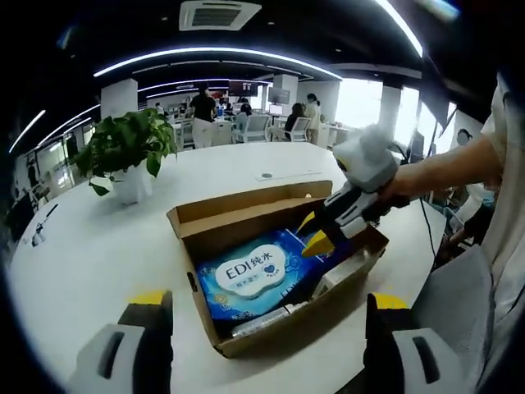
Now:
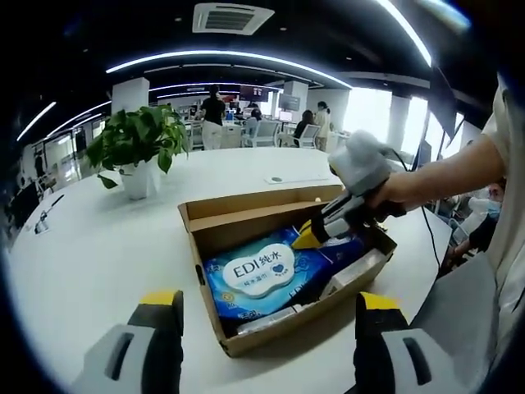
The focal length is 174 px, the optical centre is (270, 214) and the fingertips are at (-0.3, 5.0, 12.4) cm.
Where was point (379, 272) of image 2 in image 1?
[371, 268]
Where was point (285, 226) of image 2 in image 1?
[276, 227]
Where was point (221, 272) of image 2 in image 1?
[214, 275]
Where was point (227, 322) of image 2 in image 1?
[221, 324]
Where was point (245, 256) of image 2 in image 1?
[237, 258]
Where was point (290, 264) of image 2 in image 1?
[281, 265]
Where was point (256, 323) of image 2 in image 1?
[249, 325]
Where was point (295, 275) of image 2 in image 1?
[286, 275]
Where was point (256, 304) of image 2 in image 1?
[249, 305]
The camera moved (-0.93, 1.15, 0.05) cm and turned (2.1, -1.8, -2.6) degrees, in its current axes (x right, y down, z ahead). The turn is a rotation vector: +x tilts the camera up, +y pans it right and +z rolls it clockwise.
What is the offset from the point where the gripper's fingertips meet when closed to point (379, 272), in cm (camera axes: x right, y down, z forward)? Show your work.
In image 1: (371, 268)
Lens distortion: too large to triangulate
Depth by eye ≈ 26.6 cm
Right of the camera ≈ 20.4 cm
Down from the camera ≈ 10.8 cm
From the fingertips = (right, down, depth) - fingertips = (20.4, 10.8, 26.6) - (-0.3, 5.0, 12.4) = (20.7, 5.8, 14.2) cm
Would closing now pinch that exact spot? no
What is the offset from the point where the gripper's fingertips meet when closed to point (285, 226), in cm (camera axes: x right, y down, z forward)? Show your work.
In image 1: (276, 227)
Lens distortion: small
Corrected for the turn = (276, 227) rotated by (-2.1, 1.8, 2.6) degrees = (281, 234)
Parallax in y = 234 - 226 = 8 px, too small to triangulate
Depth by eye ≈ 29.9 cm
Right of the camera = (x - centre x) · depth / focal length = (285 - 270) · 29.9 / 174 = 2.6 cm
Down from the camera = (y - centre y) · depth / focal length = (226 - 214) · 29.9 / 174 = 2.1 cm
From the fingertips = (right, down, depth) - fingertips = (2.6, 2.1, 29.9) - (-0.3, 5.0, 12.4) = (2.9, -2.9, 17.5) cm
Would closing now pinch that exact spot? no
